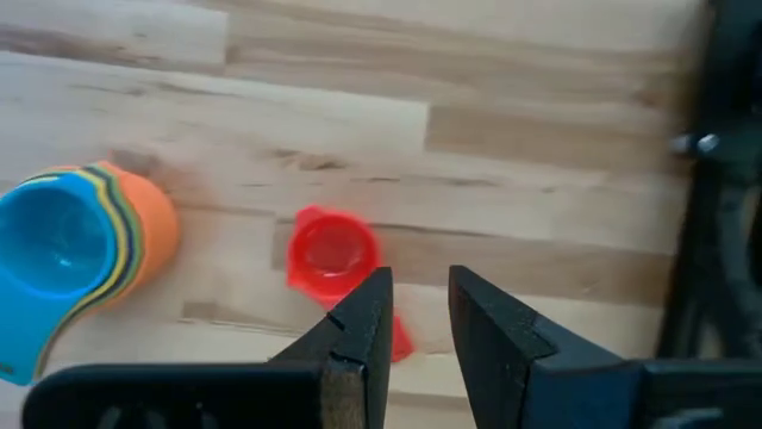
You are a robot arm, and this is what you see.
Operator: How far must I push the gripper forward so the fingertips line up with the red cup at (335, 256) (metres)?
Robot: 0.155
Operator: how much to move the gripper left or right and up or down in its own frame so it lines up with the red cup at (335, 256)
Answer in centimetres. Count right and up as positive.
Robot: -4.9, -7.0
